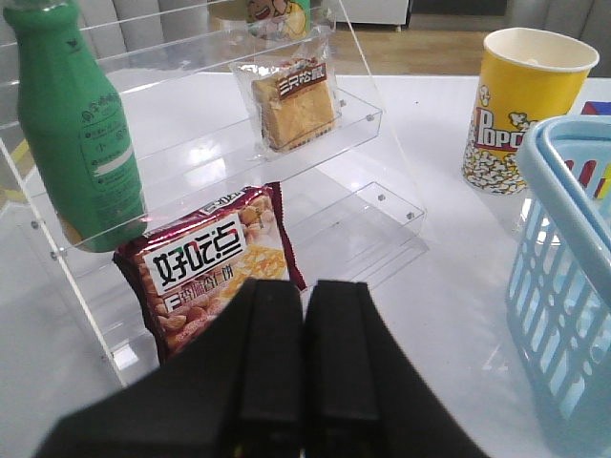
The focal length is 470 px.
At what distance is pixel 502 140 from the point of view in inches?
21.95

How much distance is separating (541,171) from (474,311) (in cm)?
18.6

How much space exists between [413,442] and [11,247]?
1.845 feet

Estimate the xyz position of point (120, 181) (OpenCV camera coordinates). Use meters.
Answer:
(-0.136, -0.019, 0.344)

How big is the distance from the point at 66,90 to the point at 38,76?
17 mm

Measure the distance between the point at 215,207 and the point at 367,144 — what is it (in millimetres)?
370

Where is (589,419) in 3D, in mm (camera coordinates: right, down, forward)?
(193, 144, 321)

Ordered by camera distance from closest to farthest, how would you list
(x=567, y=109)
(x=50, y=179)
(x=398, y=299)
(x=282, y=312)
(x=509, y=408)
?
1. (x=282, y=312)
2. (x=50, y=179)
3. (x=509, y=408)
4. (x=398, y=299)
5. (x=567, y=109)

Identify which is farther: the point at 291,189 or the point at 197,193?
the point at 291,189

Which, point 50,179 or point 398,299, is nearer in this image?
point 50,179

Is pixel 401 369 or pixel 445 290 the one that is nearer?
pixel 401 369

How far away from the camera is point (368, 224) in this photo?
1.835 ft

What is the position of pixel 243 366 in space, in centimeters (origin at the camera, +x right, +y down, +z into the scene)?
(-1.1, 2.7, 8.0)

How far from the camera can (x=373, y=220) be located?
56.4cm

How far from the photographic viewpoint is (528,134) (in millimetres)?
361

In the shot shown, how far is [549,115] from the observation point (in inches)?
20.52

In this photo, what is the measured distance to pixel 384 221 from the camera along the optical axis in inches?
22.22

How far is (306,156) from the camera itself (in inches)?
18.68

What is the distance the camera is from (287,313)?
10.0cm

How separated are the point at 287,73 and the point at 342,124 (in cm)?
9.6

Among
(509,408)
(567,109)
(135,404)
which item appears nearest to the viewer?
(135,404)

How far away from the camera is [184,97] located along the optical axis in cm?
80.8

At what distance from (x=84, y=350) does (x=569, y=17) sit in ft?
5.270
